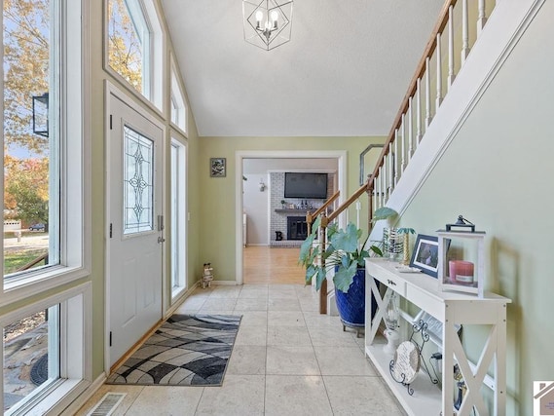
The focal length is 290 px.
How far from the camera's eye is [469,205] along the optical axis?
5.06ft

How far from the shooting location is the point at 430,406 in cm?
154

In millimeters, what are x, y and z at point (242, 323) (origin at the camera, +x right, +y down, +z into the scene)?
(-335, 1128, 2825)

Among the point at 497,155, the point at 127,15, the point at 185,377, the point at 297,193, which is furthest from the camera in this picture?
the point at 297,193

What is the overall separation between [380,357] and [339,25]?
10.00 feet

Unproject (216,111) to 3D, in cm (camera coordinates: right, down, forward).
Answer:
(-82, -130, 389)

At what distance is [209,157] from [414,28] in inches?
114

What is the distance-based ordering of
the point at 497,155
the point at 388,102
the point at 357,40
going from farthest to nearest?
the point at 388,102 → the point at 357,40 → the point at 497,155

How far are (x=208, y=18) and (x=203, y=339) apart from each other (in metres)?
3.08

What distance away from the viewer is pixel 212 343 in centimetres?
240

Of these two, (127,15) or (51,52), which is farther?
(127,15)

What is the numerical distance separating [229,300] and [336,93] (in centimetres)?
289

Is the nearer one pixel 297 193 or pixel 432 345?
pixel 432 345

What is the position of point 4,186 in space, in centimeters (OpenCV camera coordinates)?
(-122, -10, 125)

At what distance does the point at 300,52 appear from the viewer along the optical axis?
3.21m

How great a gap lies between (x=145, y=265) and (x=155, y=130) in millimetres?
1242

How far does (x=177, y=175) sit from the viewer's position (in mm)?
3590

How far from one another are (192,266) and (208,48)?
8.77ft

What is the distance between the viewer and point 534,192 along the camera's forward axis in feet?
3.85

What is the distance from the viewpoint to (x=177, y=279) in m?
3.64

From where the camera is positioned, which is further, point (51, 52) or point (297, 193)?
point (297, 193)

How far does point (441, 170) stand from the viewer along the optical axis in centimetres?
179

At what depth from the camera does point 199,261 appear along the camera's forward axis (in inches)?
165
